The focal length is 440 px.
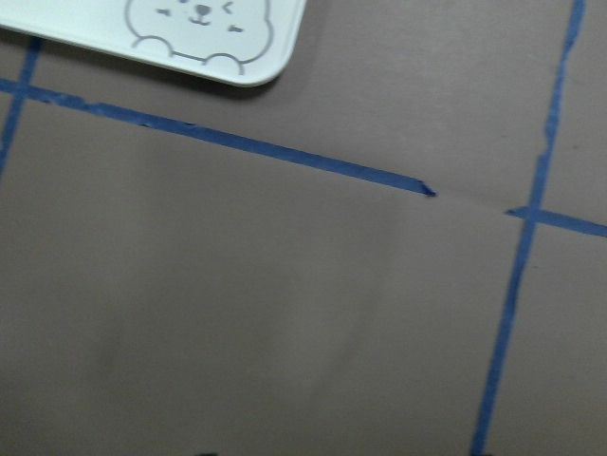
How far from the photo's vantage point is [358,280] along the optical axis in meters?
0.323

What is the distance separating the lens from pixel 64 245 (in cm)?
32.1

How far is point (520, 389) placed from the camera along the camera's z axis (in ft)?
1.045

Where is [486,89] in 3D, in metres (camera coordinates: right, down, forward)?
(0.138, -0.104, 0.333)

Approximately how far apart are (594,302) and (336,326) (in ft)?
0.629

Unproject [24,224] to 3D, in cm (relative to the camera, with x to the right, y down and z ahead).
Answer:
(-20.6, -0.1, 32.2)

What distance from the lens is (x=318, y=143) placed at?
1.078 ft

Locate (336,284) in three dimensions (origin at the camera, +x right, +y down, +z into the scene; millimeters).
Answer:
(23, 43, 322)

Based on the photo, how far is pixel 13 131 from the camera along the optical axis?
0.326 meters

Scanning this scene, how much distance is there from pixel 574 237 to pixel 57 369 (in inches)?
15.38

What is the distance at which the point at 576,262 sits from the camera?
1.066 ft

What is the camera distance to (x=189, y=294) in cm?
32.0

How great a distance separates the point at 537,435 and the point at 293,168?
26.3 centimetres

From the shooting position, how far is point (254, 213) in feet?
1.065

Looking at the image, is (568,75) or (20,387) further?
(568,75)

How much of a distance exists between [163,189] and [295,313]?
0.437ft

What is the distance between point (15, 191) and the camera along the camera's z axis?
1.061ft

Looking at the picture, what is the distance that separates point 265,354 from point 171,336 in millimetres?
69

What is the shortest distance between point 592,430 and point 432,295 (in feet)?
0.495
